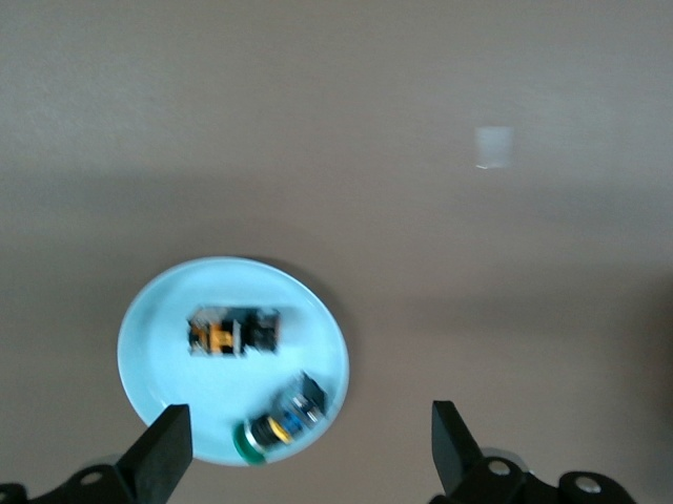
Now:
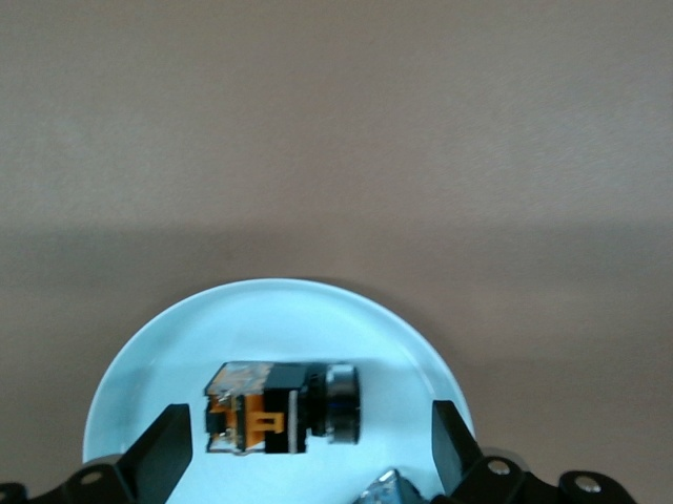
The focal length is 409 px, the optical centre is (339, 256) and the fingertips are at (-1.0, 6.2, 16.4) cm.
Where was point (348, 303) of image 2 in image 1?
[274, 274]
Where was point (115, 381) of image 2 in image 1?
[135, 315]
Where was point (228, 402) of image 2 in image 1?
[202, 329]
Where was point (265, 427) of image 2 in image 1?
[223, 343]
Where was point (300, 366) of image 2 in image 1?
[244, 310]
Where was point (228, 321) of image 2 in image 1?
[203, 281]
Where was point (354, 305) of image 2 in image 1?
[278, 275]
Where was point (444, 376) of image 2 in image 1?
[330, 320]
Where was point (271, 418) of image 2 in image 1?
[226, 338]
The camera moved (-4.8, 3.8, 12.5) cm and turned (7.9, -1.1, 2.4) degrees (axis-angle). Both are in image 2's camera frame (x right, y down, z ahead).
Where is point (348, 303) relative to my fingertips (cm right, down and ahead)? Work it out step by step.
Match in image 1: (274, 274)
Lens distortion: small
With the camera's turn undone = (274, 274) rotated by (-7.9, 1.1, -2.4) degrees = (283, 334)
Disparity in x = 283 − 348 = -65 px
Pixels from centre = 283 − 339 = -56 px
Depth = (focal length × move right − pixels from centre × move ahead) / disparity = (409 × (-4.8) − (-56) × 12.5) / (-65) = (-1963.2 − (-700)) / (-65) = -1263.2 / (-65) = 19.4 cm
Right of the camera = (x − centre x) × depth / focal length = (348 − 339) × 19.4 / 409 = 0.4 cm
Down from the camera = (y − centre y) × depth / focal length = (303 − 256) × 19.4 / 409 = 2.2 cm
Offset = (right, down, depth) − fingertips = (0.4, 2.2, 19.4) − (-1.0, 6.2, 16.4) = (1.4, -4.0, 3.0) cm
Between the fingers? no
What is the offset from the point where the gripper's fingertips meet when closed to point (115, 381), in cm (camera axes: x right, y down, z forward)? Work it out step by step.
Match in image 1: (135, 315)
Lens distortion: small
With the camera's turn undone = (135, 315) rotated by (-7.9, 1.1, -2.4) degrees = (142, 382)
Disparity in x = 142 − 115 = 27 px
Pixels from centre = 142 − 339 = -197 px
Depth = (focal length × move right − pixels from centre × move ahead) / disparity = (409 × (-4.8) − (-197) × 12.5) / 27 = (-1963.2 − (-2462.5)) / 27 = 499.3 / 27 = 18.5 cm
Right of the camera ≈ -10.3 cm
Down from the camera ≈ 5.7 cm
Offset = (right, down, depth) − fingertips = (-10.3, 5.7, 18.5) − (-1.0, 6.2, 16.4) = (-9.3, -0.5, 2.1) cm
Between the fingers? no
